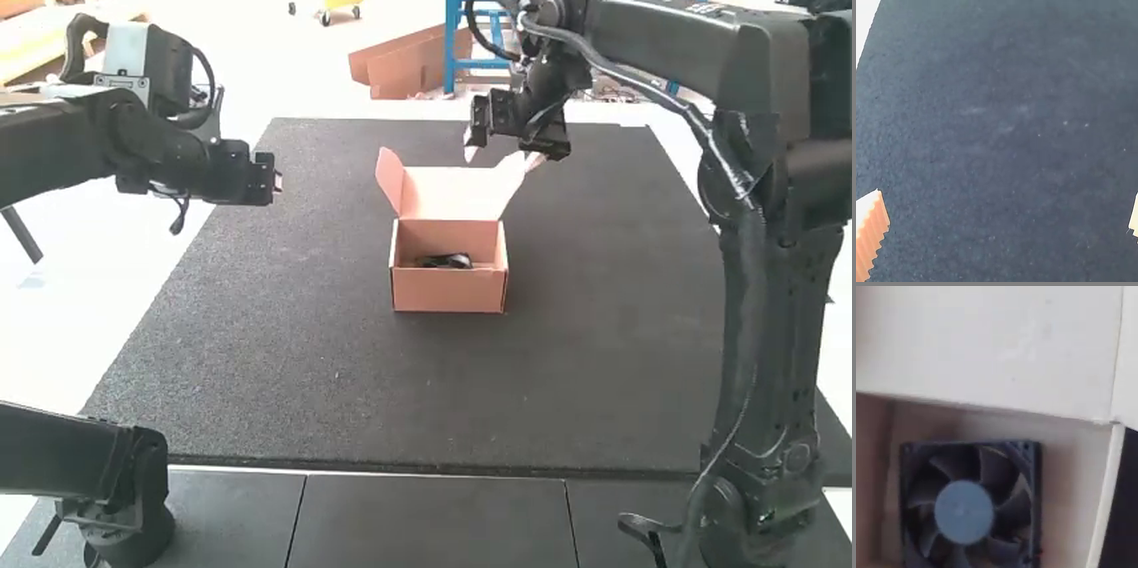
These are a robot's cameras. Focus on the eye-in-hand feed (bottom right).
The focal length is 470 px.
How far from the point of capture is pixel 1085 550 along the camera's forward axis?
31.0 cm

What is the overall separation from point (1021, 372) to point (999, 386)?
0.043 ft

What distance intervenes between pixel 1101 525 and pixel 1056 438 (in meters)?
0.103

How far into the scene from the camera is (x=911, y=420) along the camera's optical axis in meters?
0.347

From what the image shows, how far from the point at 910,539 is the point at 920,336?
0.487 ft

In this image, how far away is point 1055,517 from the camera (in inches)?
12.47

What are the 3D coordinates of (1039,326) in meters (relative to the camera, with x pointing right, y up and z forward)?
(0.021, 0.049, 0.222)

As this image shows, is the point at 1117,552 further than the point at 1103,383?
Yes

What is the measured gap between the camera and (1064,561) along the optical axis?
1.027 feet

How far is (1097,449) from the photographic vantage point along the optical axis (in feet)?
1.022

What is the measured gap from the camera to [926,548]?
31.4 cm

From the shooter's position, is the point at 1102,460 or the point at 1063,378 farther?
the point at 1102,460

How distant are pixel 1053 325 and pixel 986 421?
0.126 m

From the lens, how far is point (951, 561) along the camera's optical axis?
31.4cm

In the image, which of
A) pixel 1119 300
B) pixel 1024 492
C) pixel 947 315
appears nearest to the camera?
pixel 1119 300

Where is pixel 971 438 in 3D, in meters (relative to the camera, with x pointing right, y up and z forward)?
(-0.019, -0.008, 0.335)

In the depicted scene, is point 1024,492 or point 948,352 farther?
point 1024,492

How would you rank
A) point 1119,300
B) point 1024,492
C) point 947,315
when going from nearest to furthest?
point 1119,300 < point 947,315 < point 1024,492

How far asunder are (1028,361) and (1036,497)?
0.366 ft

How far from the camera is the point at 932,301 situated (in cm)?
23.5

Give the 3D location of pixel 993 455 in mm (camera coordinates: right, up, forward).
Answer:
(-2, -19, 301)

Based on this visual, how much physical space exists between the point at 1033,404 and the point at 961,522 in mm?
113

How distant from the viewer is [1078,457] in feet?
1.032
